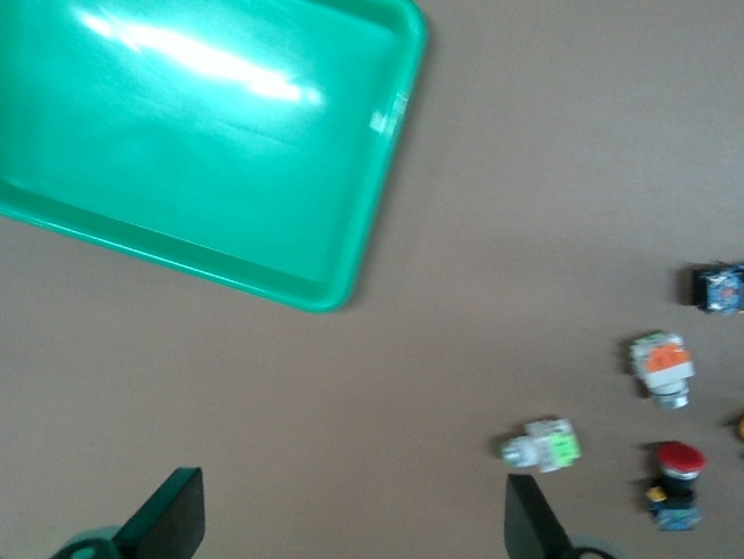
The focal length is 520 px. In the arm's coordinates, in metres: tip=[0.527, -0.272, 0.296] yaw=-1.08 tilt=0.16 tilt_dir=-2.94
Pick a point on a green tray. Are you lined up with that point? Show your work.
Green tray: at (195, 129)
Going straight down, the gripper lands at: (391, 297)
Gap right in the image ≈ -0.158 m
Gap up in the image ≈ 0.145 m
Image right, in the arm's axes = (cos(yaw), sin(yaw)) = (cos(-1.08), sin(-1.08)) = (0.471, -0.882)
Image up, in the arm's axes = (-sin(yaw), cos(yaw)) = (0.882, 0.471)
Move = gap right × image right + gap up × image up = -0.158 × (0.471, -0.882) + 0.145 × (0.882, 0.471) = (0.053, 0.208) m
New position = tip + move = (0.527, -0.272) + (0.053, 0.208) = (0.580, -0.064) m
Distance to move = √(0.053² + 0.208²) = 0.215 m
Lined up (within 0.02 m)? 0.215 ≥ 0.02, so no
